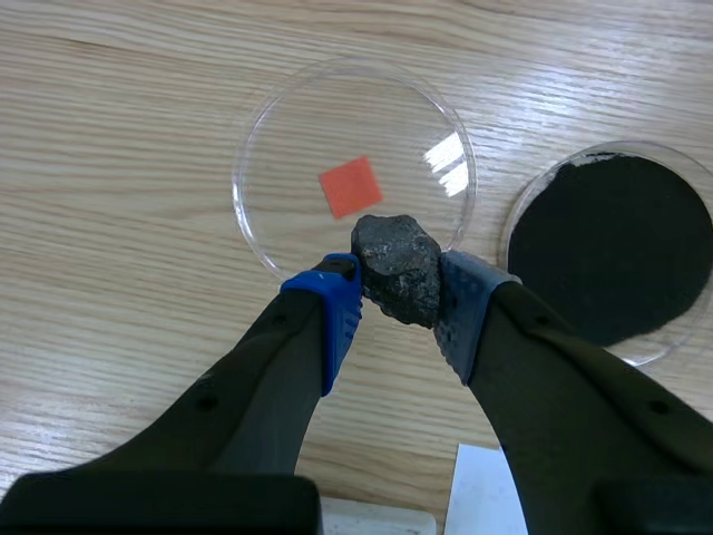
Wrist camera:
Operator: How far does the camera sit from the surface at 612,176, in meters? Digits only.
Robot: 0.176
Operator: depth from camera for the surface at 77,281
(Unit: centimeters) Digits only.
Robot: 18.0
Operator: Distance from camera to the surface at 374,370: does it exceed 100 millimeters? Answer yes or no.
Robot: yes
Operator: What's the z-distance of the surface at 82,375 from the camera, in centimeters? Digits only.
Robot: 18.0
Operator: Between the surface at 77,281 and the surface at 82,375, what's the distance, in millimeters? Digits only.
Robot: 39
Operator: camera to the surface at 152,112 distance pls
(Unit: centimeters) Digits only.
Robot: 18.1
